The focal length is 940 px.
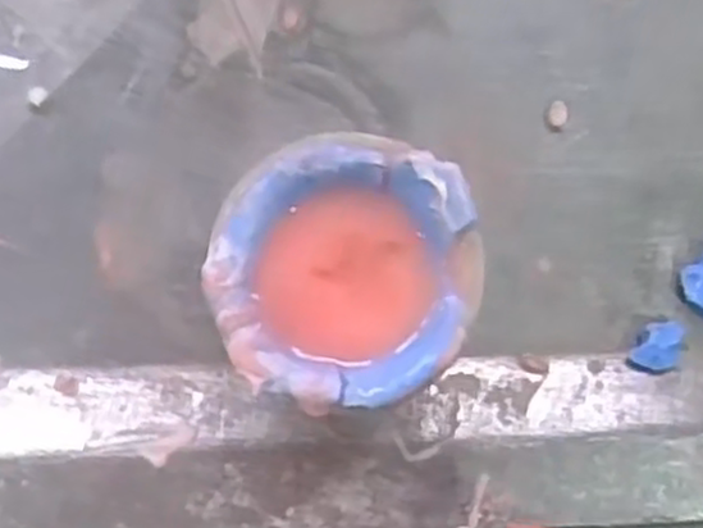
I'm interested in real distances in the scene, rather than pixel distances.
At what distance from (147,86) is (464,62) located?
0.07 m

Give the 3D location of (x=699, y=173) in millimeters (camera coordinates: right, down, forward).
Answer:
(75, -19, 201)

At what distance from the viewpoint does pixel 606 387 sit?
0.642 ft

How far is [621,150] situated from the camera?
19.8 centimetres

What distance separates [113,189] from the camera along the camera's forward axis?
0.18 meters

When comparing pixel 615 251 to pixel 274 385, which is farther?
pixel 615 251

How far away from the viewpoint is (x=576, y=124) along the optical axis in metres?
0.20

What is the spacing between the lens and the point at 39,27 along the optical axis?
0.18 metres

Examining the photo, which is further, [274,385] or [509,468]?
[509,468]

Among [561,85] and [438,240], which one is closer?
[438,240]

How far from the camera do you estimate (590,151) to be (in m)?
0.20

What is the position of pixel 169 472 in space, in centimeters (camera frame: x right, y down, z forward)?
(-3.5, 4.0, 18.1)

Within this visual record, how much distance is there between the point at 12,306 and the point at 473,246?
9.1 centimetres

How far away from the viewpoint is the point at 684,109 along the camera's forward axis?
7.89 inches

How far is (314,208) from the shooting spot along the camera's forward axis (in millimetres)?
163

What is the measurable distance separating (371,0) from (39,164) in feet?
0.24

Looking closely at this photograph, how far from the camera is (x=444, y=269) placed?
6.34 inches

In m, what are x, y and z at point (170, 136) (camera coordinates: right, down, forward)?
(-0.036, -0.025, 0.187)

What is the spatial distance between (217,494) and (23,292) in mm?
55

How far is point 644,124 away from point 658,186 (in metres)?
0.01

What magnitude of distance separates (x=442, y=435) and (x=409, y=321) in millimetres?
38
